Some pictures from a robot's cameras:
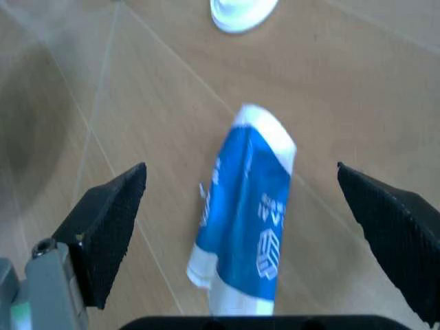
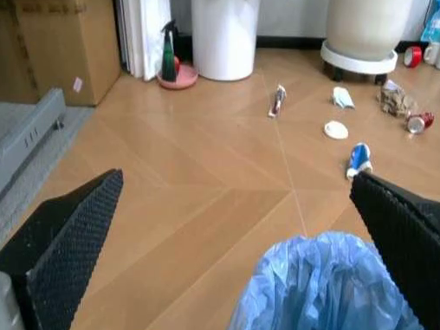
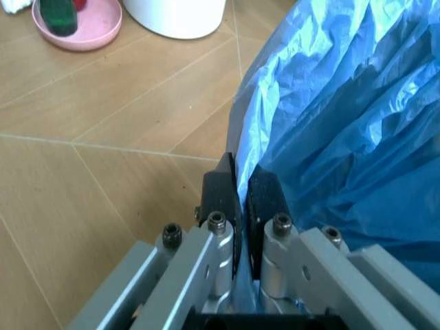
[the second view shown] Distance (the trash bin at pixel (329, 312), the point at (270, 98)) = 107.2 centimeters
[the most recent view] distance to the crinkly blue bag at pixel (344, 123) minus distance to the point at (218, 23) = -55.6 centimeters
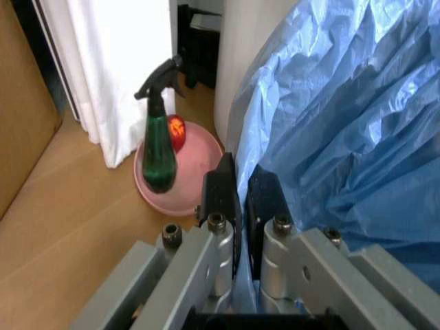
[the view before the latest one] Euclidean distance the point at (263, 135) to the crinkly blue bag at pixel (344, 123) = 12.1 centimeters
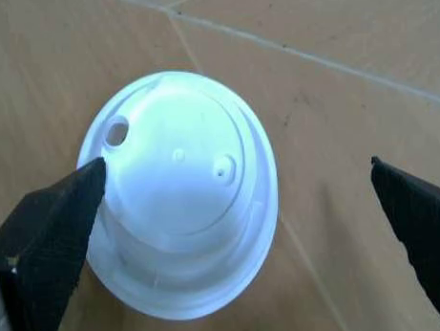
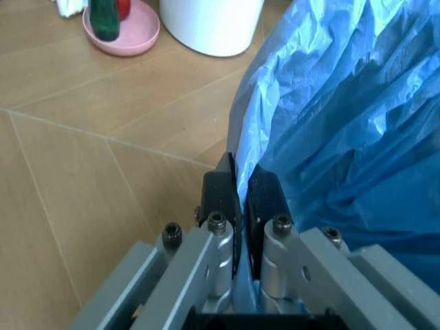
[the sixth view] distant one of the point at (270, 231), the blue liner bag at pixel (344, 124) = the blue liner bag at pixel (344, 124)
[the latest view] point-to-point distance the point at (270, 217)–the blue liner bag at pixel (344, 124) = 14.6 centimeters
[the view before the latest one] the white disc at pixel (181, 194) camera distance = 14.1 centimeters
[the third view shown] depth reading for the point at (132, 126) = 53.2 centimeters
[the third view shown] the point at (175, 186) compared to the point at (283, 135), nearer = the point at (283, 135)
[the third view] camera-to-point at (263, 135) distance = 11.6 centimeters
